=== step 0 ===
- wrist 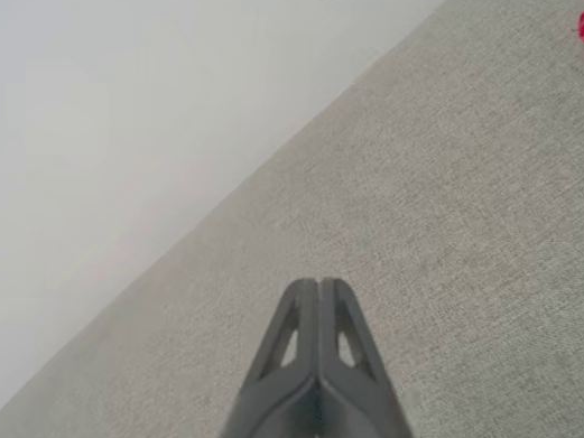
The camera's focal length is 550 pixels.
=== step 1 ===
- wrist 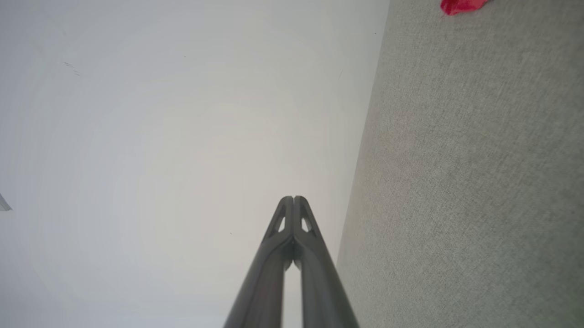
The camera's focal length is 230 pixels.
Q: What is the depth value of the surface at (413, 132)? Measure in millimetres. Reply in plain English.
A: The estimated depth of the surface at (413, 132) from the camera is 201 mm.
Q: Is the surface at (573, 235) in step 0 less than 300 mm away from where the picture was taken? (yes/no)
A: Yes.
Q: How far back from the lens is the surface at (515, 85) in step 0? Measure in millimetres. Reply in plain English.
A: Looking through the camera, the surface at (515, 85) in step 0 is about 256 mm away.
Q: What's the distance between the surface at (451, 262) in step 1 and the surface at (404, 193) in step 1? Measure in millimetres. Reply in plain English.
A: distance from the surface at (451, 262) in step 1 to the surface at (404, 193) in step 1 is roughly 73 mm
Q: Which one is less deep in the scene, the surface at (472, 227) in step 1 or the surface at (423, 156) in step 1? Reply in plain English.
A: Of the surface at (423, 156) in step 1 and the surface at (472, 227) in step 1, the one nearer the lens is the surface at (472, 227) in step 1.
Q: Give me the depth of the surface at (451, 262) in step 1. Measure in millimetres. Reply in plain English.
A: The distance between the lens and the surface at (451, 262) in step 1 is 159 mm.
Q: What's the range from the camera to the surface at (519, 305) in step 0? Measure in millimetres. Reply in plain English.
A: The depth of the surface at (519, 305) in step 0 is 183 mm.
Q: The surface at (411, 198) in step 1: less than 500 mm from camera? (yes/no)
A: Yes.
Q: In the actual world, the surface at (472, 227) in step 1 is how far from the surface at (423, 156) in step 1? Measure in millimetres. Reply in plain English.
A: Taking depth into account, the surface at (472, 227) in step 1 and the surface at (423, 156) in step 1 are 69 mm apart.
